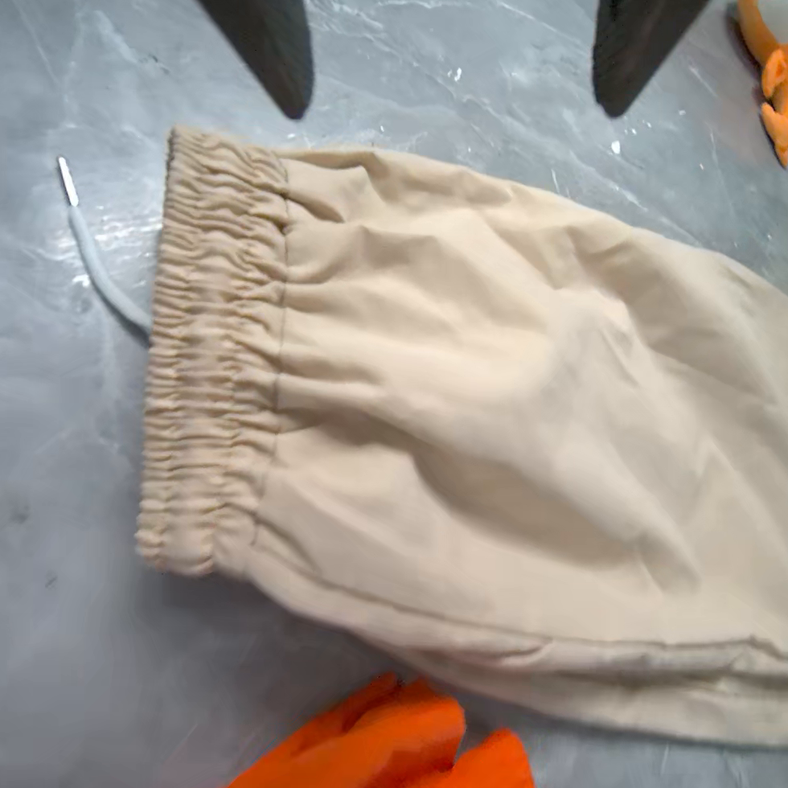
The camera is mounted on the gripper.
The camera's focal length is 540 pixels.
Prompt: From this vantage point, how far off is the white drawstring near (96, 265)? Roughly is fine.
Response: 0.21 m.

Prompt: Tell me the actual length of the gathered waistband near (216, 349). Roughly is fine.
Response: 0.14 m.

